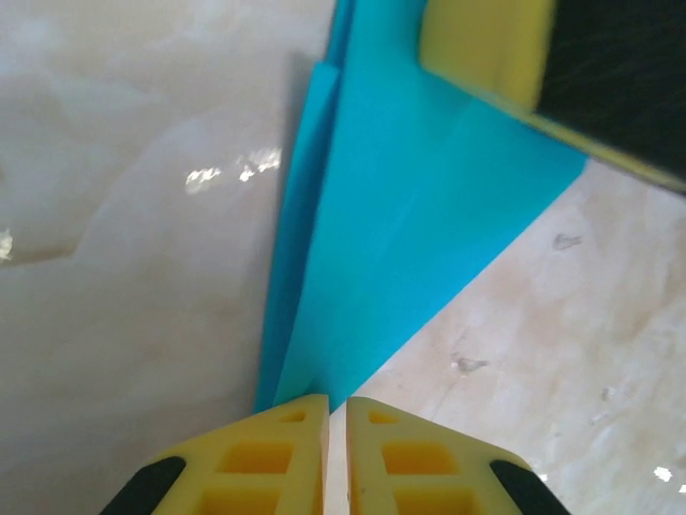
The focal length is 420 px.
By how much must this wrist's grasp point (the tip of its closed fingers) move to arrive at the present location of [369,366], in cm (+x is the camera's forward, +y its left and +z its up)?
(1.2, -0.8, 0.8)

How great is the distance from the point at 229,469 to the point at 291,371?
0.029m

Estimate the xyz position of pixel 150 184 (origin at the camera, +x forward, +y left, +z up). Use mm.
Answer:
(77, 34, 14)

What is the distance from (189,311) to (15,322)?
2.8cm

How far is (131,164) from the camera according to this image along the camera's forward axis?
0.075 meters

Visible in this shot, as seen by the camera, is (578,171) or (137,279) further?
(578,171)

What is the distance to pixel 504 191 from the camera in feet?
0.392

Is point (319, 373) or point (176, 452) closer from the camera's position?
point (176, 452)

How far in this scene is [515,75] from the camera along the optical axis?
0.215 ft

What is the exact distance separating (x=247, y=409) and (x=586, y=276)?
123 millimetres

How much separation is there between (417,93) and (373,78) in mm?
12

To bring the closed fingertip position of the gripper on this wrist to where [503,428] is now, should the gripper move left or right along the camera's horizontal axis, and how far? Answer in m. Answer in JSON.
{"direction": "right", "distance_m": 0.054}

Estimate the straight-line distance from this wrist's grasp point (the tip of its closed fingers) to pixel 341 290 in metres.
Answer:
0.028

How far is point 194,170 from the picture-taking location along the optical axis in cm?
8.1

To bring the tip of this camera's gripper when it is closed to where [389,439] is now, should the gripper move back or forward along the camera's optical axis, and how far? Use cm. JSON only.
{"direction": "back", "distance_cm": 2.4}

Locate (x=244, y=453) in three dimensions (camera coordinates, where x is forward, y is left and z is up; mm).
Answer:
(71, 15, -32)

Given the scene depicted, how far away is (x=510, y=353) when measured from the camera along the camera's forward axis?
0.132m

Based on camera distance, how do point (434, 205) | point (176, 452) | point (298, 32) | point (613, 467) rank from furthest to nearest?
point (613, 467), point (434, 205), point (298, 32), point (176, 452)

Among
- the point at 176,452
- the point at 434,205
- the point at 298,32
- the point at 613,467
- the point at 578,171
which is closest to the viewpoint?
the point at 176,452

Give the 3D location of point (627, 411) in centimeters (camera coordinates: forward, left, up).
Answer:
(17.4, -12.2, -6.3)

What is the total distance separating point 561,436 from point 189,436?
0.437 ft

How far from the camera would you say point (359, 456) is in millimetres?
65

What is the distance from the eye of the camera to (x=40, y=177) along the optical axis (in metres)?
0.069

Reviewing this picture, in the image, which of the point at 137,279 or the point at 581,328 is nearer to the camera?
the point at 137,279

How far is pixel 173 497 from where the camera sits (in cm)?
5.4

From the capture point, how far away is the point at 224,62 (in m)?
0.080
